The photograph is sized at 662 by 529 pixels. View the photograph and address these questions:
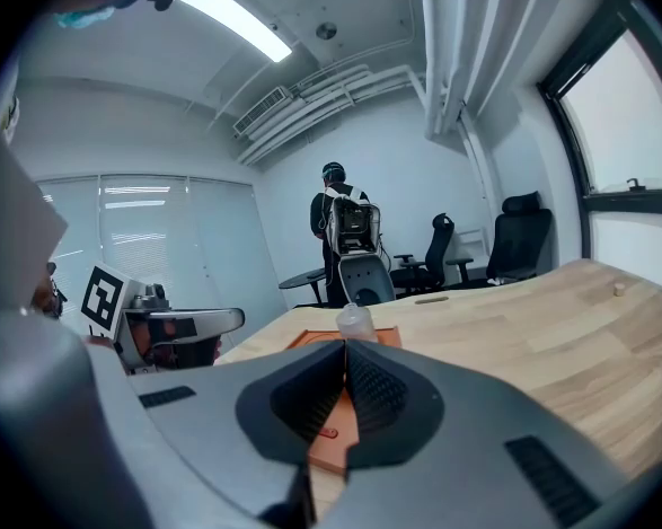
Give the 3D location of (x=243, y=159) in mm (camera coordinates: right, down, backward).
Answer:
(-1434, -1651, -2306)

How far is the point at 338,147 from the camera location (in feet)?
6.878

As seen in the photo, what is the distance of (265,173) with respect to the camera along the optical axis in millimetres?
2713

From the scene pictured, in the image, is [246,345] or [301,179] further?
[301,179]

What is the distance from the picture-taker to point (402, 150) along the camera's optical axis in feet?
5.751

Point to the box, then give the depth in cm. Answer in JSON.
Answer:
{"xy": [384, 337], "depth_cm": 32.7}

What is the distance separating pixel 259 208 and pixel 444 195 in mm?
2718

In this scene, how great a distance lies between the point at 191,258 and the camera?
1750 mm

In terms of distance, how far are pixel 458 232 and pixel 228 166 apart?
3345 mm

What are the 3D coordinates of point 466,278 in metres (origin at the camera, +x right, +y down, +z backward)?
(1.078, 0.121, -1.131)

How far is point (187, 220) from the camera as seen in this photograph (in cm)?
174.4

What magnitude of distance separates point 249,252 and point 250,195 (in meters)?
0.948

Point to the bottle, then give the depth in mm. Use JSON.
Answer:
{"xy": [354, 322], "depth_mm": 297}

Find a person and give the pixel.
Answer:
[319,213]

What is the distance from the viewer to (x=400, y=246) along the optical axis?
79.71 inches

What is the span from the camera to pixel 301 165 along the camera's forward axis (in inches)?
94.28

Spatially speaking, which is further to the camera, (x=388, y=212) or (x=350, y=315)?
(x=388, y=212)

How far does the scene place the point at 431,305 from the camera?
0.512 metres

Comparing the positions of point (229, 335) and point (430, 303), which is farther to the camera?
point (229, 335)

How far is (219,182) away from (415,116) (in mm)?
2826
